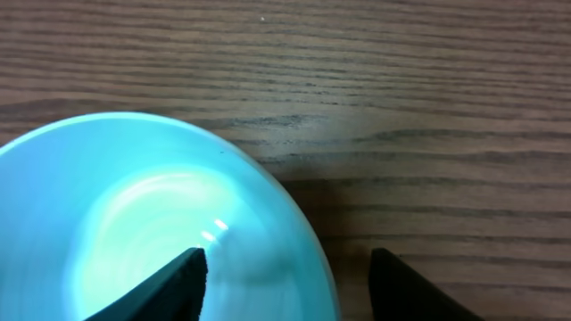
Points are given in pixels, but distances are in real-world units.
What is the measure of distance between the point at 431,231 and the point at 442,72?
0.219ft

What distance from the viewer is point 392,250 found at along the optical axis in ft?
0.39

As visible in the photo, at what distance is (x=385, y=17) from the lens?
0.408ft

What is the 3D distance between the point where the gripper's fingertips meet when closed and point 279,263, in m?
0.02

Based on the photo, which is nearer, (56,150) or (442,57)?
(56,150)

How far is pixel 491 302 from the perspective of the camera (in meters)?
0.11

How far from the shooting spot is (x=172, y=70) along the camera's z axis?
0.421ft

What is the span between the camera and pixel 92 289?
4.57 inches

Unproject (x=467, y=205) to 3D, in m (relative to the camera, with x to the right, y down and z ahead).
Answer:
(0.075, 0.019, 0.117)

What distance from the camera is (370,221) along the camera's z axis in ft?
0.39

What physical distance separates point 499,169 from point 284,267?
0.10 metres

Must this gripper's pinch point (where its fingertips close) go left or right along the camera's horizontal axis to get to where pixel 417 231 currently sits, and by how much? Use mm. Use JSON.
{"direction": "right", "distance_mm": 55}

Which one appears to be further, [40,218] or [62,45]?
[62,45]

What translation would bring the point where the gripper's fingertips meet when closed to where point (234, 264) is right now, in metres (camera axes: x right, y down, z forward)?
(-0.019, 0.008, 0.022)

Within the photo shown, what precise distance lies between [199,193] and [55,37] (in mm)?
101

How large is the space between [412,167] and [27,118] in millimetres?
172

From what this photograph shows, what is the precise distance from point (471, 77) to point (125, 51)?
15.2cm

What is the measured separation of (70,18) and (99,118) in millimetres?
86

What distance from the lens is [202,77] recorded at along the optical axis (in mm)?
127

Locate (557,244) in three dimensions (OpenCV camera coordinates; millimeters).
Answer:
(109, 34, 114)

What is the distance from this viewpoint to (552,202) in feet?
0.38

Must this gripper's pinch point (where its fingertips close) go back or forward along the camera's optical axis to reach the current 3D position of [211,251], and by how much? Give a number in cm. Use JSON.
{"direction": "forward", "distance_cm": 2.3}

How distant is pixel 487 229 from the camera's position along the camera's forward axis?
4.58 inches

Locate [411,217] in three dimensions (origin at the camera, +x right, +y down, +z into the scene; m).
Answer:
(0.053, 0.024, 0.118)
